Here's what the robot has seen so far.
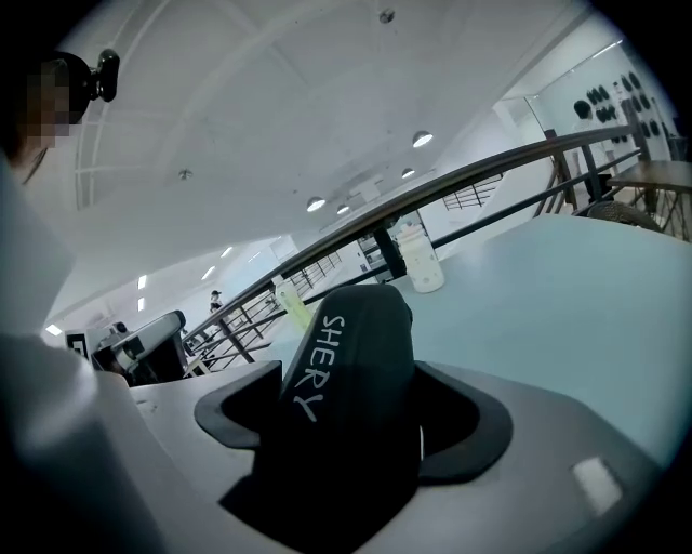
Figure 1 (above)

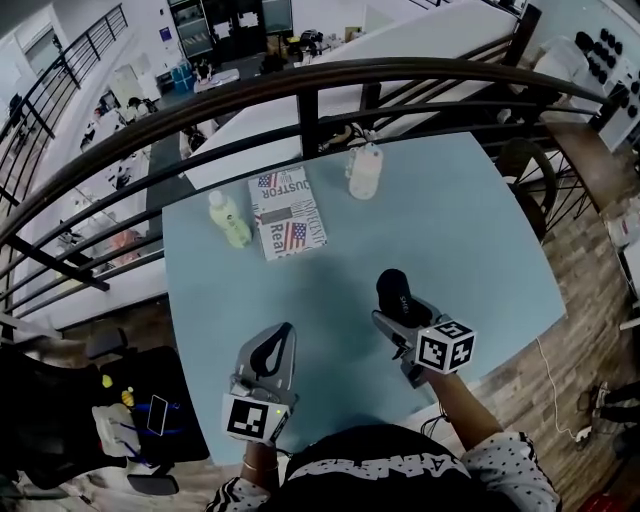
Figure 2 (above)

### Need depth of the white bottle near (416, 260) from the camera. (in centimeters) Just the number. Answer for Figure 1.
37

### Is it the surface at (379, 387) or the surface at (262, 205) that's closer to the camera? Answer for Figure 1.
surface at (379, 387)

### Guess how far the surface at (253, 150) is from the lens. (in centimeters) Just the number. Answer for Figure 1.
239

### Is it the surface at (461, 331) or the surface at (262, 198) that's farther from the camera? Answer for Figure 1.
surface at (262, 198)

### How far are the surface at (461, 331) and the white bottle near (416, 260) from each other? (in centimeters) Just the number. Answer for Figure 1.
19

